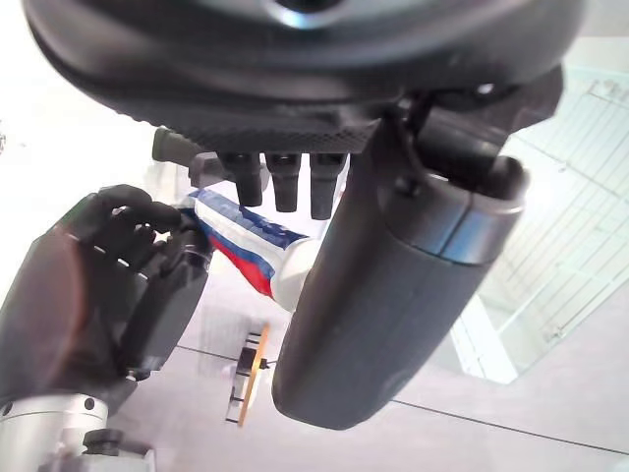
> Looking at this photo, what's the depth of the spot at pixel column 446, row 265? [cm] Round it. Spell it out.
six centimetres
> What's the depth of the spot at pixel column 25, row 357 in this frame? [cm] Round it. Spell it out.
seventeen centimetres
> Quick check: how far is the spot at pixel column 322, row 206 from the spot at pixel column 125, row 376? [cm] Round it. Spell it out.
seventeen centimetres
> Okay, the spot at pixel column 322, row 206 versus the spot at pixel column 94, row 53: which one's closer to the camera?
the spot at pixel column 94, row 53
